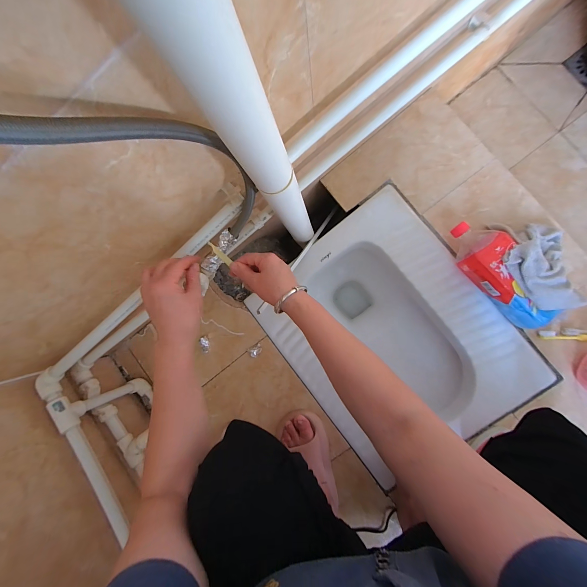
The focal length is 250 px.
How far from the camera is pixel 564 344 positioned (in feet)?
1.601

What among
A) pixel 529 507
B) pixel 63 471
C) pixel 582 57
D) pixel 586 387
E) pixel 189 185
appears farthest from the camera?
pixel 582 57

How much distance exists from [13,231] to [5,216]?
21 mm

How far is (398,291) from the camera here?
1.924 feet

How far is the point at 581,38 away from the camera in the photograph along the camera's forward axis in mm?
704

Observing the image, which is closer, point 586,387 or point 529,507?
point 529,507

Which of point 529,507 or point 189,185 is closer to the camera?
point 529,507

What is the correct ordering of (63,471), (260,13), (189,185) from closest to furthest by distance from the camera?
(260,13) < (189,185) < (63,471)

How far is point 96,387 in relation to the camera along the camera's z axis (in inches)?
20.70

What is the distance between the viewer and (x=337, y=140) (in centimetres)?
46.4

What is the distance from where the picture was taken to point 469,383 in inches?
20.78

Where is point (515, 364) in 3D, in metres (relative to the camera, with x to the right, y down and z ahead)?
(0.440, 0.142, 0.503)

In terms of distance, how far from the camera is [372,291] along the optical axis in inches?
25.38

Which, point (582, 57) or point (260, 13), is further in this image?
point (582, 57)

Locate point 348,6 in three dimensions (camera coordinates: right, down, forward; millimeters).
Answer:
(56, -293, 259)

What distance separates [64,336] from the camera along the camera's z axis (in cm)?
43.8

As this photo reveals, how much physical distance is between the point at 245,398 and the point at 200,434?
0.290 metres

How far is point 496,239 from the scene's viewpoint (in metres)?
0.452

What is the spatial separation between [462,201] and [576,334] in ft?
1.104

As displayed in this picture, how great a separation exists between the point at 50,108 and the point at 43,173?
58 mm

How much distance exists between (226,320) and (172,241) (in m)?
0.245

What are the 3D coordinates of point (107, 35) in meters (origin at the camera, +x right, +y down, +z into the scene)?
(-0.120, -0.166, 0.163)

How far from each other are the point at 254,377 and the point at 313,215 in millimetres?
452
